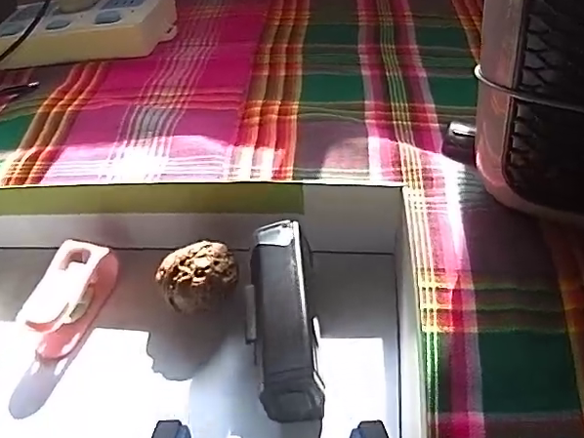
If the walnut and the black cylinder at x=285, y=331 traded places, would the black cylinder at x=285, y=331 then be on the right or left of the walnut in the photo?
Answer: left
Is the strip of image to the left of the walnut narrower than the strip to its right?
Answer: yes
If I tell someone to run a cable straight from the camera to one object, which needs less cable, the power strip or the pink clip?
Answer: the pink clip
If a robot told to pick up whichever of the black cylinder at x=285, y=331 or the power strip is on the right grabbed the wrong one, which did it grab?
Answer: the power strip
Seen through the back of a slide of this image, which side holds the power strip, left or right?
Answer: right
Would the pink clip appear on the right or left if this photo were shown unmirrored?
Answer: left
